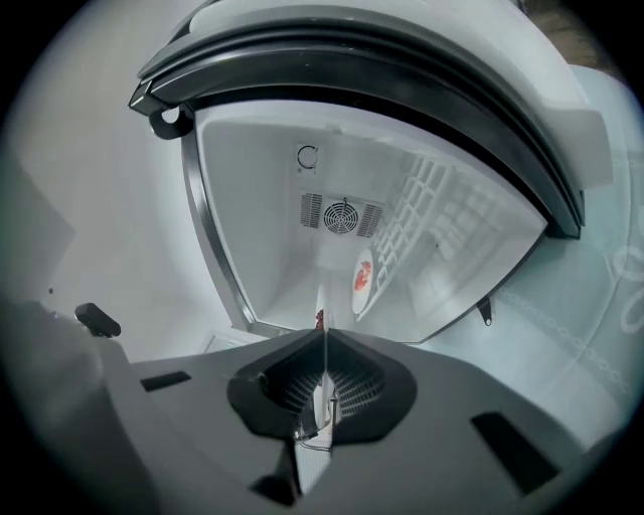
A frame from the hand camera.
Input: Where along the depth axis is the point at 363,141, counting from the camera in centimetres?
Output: Approximately 22.8 centimetres
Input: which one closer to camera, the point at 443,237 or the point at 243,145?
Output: The point at 243,145
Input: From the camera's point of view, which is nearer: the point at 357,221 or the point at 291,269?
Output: The point at 357,221
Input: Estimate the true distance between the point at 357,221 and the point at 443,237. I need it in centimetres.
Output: Approximately 20.8 centimetres
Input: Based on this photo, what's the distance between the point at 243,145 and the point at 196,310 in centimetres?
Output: Approximately 244.4 centimetres
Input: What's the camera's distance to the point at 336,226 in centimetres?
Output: Approximately 36.0 centimetres
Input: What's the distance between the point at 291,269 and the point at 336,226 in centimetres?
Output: Approximately 17.9 centimetres
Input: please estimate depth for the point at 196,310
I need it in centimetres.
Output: Approximately 168.6 centimetres
